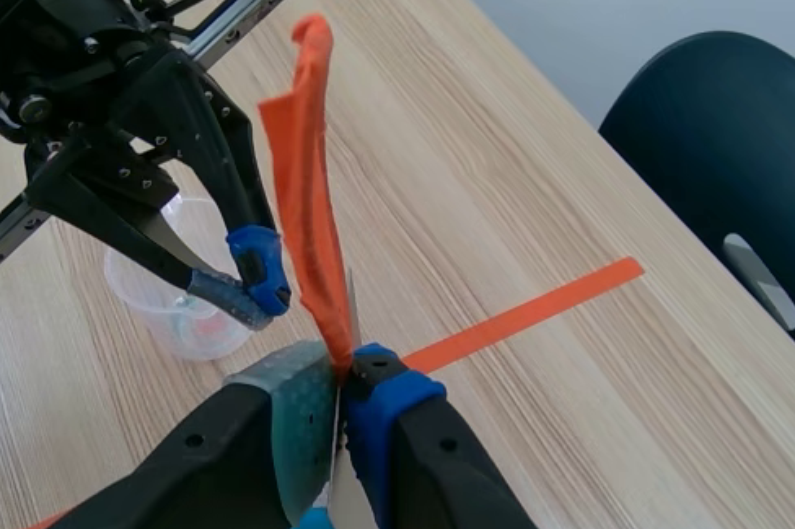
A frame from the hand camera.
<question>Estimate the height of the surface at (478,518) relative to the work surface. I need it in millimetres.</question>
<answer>343 millimetres</answer>
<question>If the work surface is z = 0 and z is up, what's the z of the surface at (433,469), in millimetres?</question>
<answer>336 millimetres</answer>
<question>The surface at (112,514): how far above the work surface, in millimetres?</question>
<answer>344 millimetres</answer>
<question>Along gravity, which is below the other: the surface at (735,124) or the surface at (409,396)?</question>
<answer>the surface at (735,124)</answer>
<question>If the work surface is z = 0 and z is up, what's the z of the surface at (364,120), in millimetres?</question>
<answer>0 millimetres</answer>
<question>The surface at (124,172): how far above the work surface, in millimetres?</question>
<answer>219 millimetres</answer>
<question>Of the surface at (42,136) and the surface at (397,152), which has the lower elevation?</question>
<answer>the surface at (397,152)</answer>
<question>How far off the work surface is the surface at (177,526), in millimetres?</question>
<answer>338 millimetres</answer>
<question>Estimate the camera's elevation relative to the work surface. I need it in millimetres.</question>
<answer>417 millimetres</answer>
